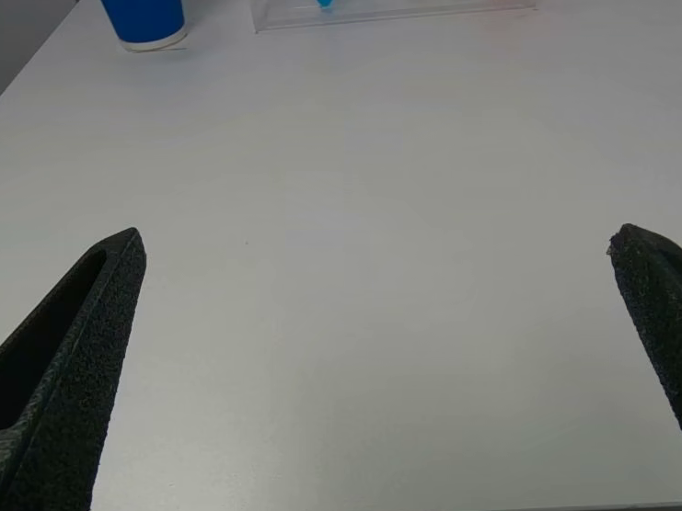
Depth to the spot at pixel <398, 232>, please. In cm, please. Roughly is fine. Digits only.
31
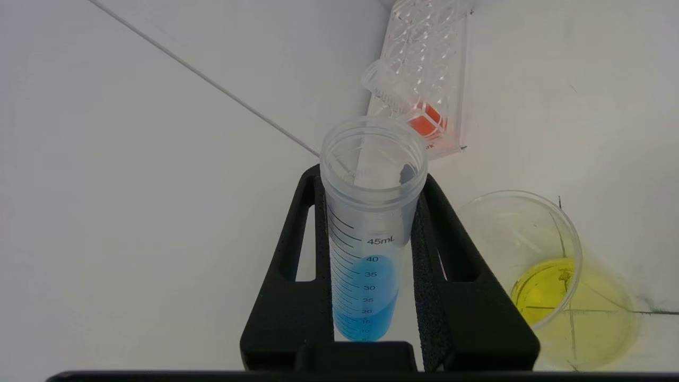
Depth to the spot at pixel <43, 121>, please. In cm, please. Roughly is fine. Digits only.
29
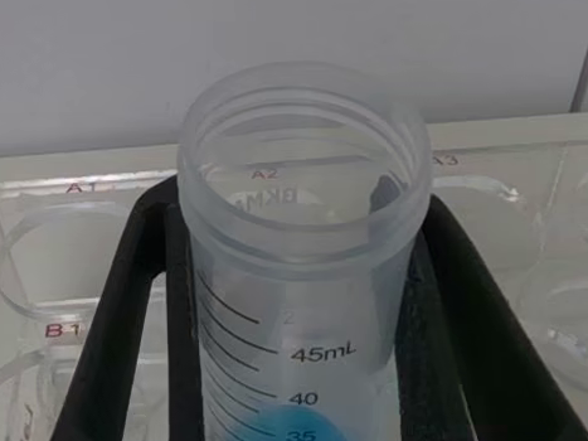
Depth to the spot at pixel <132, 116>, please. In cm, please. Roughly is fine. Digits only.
28
